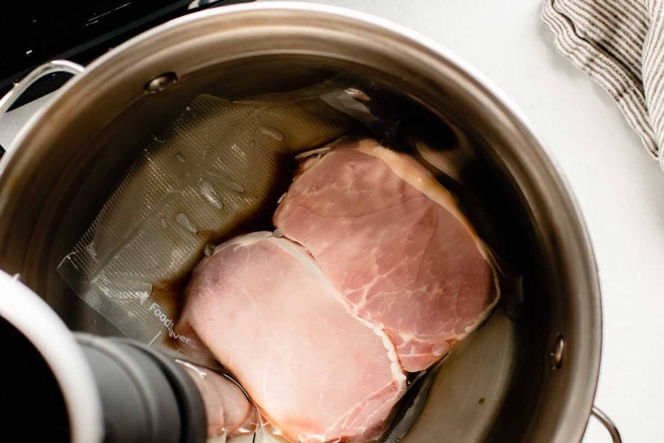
How much is the width of the vacuum sealed plastic bag at [299, 279]?
Options: 10.1 centimetres | 2.6 centimetres | 19.9 centimetres | 5.2 centimetres
=> 19.9 centimetres
Give the depth of the raw pork chop at [293, 344] relative to the camera.
Options: 88.7 centimetres | 48.0 centimetres
=> 48.0 centimetres
Give an estimate of the overall length of the raw pork chop at [293, 344].
Options: 24.1 centimetres | 42.5 centimetres | 13.7 centimetres
=> 13.7 centimetres
Quick check: how far is the raw pork chop at [293, 344] from the vacuum sealed plastic bag at [299, 279]?
Options: 0.9 centimetres | 3.6 centimetres | 1.8 centimetres | 7.0 centimetres
=> 3.6 centimetres
